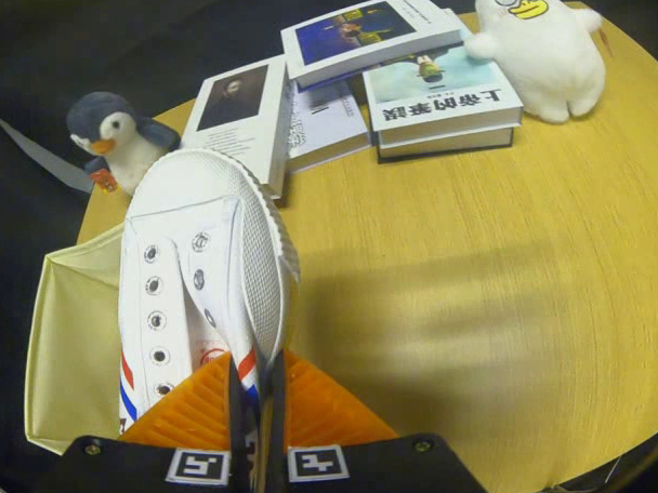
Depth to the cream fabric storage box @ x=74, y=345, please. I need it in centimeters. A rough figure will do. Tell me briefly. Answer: The cream fabric storage box @ x=74, y=345 appears at a camera distance of 34 centimeters.
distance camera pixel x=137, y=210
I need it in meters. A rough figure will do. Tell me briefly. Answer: The z-distance from the camera to pixel x=137, y=210 is 0.15 meters.
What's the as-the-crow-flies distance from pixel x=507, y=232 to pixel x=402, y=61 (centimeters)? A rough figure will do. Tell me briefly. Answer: Pixel x=402, y=61 lies at a distance from pixel x=507, y=232 of about 27 centimeters.
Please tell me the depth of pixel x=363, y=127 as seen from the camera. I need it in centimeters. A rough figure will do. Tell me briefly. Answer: From the lens, pixel x=363, y=127 is about 43 centimeters away.
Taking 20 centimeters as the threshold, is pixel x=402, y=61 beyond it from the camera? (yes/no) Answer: yes
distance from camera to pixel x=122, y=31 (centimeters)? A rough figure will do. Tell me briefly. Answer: Seen from the camera, pixel x=122, y=31 lies at a depth of 52 centimeters.
